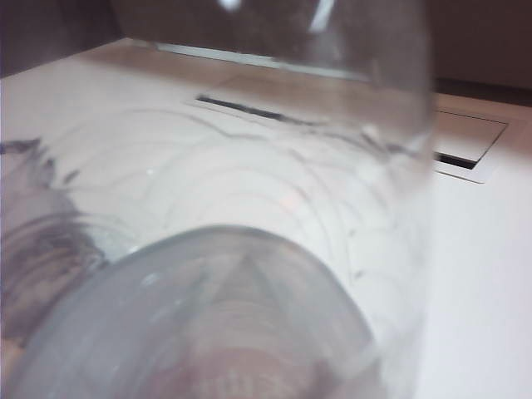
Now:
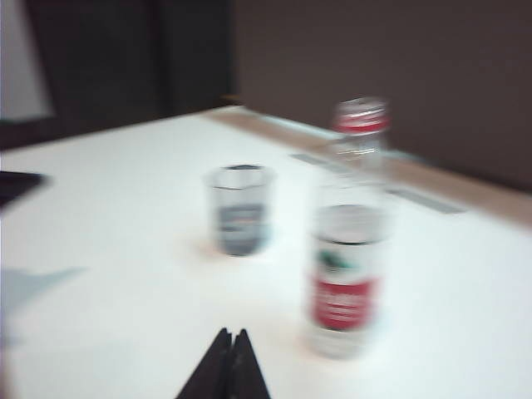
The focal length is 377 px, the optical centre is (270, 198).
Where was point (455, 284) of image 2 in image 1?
[521, 360]
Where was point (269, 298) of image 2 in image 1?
out of view
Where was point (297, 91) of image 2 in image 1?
out of view
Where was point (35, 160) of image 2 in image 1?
out of view
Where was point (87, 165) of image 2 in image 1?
out of view
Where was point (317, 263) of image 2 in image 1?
out of view
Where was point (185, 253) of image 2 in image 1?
out of view
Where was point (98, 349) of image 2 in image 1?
out of view
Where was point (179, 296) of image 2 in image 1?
out of view
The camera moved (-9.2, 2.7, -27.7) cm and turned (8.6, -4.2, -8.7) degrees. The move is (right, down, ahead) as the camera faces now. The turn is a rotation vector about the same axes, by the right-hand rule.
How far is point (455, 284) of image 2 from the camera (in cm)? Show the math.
Same point in image 1: (521, 360)
Lens distortion: small
Corrected for the turn = (521, 360) rotated by (-8.6, 4.2, 8.7) degrees = (552, 489)
Shift in y = 489 - 284 = 205 px
Pixels from centre = 489 - 198 = 291 px
Depth = (focal length · move down - pixels from centre · move ahead) / shift = (377 · 2.7 - 291 · (-27.7)) / 205 = (1017.9 - (-8060.7)) / 205 = 9078.6 / 205 = 44.3 cm
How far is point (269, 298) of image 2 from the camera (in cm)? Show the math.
Same point in image 1: out of view, so can't triangulate
Depth by eye ≈ 42.9 cm
